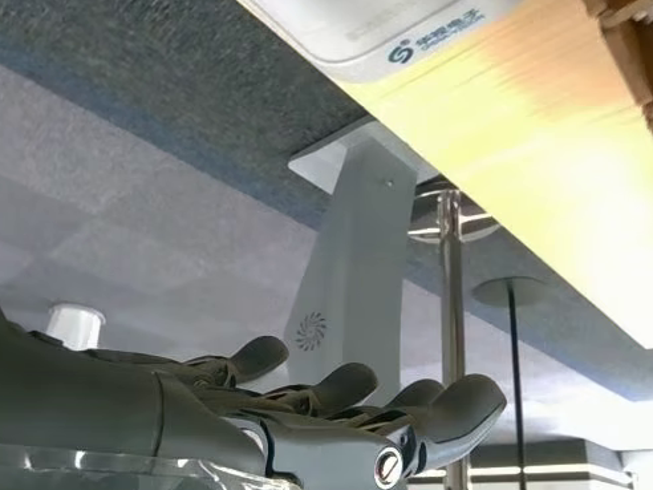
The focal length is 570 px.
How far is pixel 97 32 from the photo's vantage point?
50.73 inches

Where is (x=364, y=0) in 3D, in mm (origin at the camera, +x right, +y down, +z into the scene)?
(13, -81, 191)

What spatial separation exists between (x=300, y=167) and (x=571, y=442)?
448.3 centimetres

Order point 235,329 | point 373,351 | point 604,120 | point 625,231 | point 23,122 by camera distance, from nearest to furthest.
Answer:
point 604,120 → point 625,231 → point 373,351 → point 23,122 → point 235,329

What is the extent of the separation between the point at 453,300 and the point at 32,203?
150.1 cm

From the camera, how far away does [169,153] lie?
1.685 m

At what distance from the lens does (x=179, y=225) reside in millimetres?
2079

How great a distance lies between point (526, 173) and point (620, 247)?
4.52 inches

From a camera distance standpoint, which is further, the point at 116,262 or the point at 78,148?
the point at 116,262

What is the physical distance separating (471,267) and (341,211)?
3.248 ft

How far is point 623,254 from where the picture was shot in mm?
391

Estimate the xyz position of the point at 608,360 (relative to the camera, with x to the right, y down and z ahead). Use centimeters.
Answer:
(155.0, 63.5, 309.8)

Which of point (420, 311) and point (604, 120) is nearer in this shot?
point (604, 120)

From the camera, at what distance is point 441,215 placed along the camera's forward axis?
70.66 inches

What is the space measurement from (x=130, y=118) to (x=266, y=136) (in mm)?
367

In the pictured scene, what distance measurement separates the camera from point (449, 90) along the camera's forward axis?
0.267 metres

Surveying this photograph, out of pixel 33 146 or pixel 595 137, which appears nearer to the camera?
pixel 595 137

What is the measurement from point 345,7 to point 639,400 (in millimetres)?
4339

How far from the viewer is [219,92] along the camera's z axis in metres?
1.430

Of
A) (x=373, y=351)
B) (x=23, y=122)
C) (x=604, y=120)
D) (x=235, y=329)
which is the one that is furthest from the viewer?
(x=235, y=329)

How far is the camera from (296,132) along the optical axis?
1548 millimetres

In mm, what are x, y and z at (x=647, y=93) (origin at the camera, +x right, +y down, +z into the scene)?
(78, -37, 138)

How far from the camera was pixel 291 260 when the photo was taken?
2275mm
